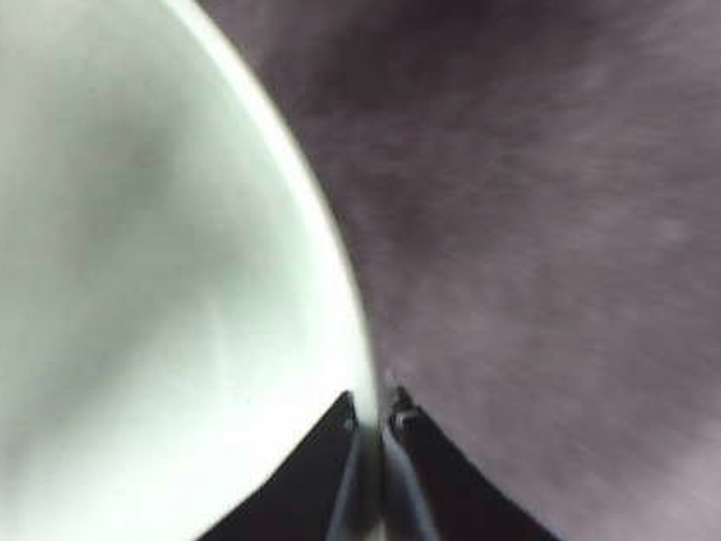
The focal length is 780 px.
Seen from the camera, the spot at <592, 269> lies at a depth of 22.5 cm.
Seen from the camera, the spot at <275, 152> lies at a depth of 12.7 cm.
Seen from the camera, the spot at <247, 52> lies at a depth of 30.9 cm.
